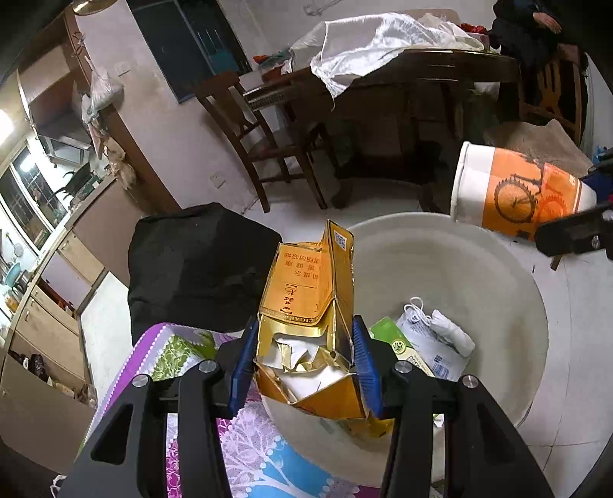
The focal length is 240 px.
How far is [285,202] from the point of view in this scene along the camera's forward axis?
56.63 inches

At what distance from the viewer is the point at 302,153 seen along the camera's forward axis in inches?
39.51

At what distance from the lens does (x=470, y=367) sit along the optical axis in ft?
0.775

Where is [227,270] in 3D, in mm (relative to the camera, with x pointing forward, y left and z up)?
(945, 323, -44)

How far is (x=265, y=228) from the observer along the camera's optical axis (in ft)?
3.853

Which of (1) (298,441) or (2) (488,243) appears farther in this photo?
(2) (488,243)

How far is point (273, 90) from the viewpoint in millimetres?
515

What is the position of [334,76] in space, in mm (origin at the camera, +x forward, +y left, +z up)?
(370, -60, 374)

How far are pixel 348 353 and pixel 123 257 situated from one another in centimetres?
155.7

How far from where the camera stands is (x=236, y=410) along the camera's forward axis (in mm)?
64

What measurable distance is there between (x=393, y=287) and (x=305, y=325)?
21.6cm

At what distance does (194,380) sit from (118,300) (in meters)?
2.226

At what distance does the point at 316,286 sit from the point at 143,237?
4.232ft

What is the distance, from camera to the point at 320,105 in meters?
0.613

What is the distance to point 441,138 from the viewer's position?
1.147m

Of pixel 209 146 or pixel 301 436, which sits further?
pixel 209 146

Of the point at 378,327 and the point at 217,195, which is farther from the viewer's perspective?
the point at 217,195

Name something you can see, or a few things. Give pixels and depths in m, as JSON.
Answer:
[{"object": "white plastic bucket", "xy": [498, 276], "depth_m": 0.170}, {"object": "striped floral cloth", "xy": [245, 441], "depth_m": 0.174}, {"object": "crumpled gold cigarette pack", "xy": [310, 303], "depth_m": 0.118}, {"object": "black bag", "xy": [195, 264], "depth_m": 0.882}]
